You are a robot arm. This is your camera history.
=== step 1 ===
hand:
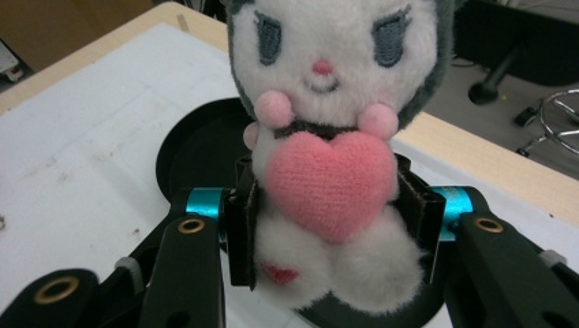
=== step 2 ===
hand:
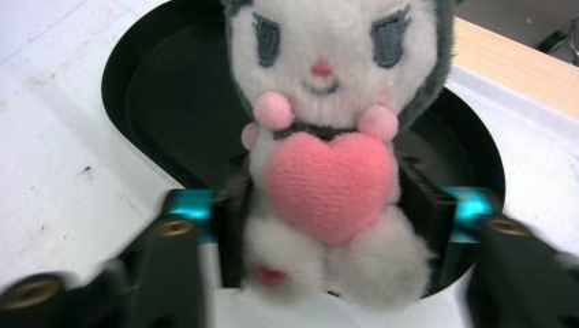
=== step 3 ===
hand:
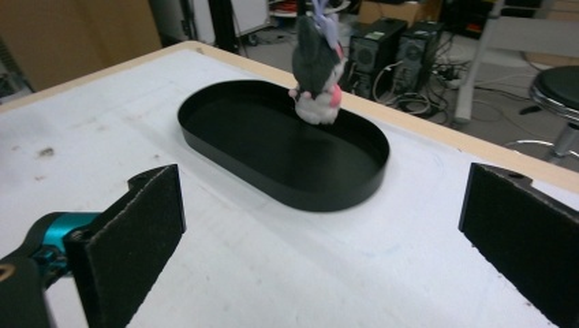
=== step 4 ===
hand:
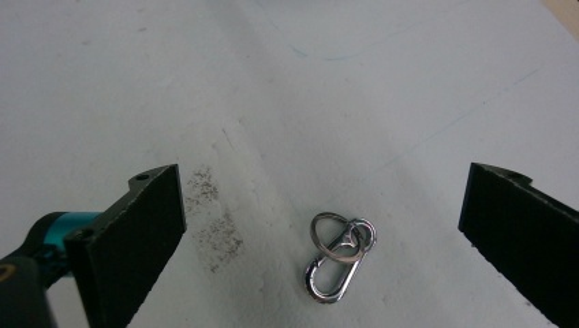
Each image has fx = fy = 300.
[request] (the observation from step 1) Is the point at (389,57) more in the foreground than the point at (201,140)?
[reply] Yes
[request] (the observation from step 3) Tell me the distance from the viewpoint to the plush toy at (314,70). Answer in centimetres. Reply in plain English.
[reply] Looks like 31.5 centimeters.
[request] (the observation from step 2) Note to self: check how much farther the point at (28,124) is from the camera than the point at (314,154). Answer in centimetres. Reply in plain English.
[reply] The point at (28,124) is 18.1 centimeters farther back.
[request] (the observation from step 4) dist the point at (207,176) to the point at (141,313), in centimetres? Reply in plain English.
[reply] About 7.2 centimeters apart.
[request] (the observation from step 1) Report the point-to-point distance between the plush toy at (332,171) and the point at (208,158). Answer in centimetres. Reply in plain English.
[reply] My estimate is 27.5 centimeters.
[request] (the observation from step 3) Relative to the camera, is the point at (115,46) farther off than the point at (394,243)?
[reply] Yes
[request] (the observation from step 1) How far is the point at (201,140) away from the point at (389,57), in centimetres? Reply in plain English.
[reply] They're about 29.7 centimeters apart.
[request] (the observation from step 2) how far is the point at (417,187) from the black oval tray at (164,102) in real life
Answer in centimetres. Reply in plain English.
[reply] approx 22.1 centimeters
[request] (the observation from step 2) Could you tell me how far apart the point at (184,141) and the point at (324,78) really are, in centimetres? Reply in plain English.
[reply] My estimate is 17.9 centimeters.
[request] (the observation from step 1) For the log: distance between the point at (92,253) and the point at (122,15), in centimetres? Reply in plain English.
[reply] That's roughly 182.4 centimeters.
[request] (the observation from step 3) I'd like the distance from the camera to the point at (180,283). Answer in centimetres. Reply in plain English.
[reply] Looks like 25.1 centimeters.
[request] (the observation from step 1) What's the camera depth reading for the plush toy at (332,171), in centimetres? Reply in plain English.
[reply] 7.2 centimeters, roughly.
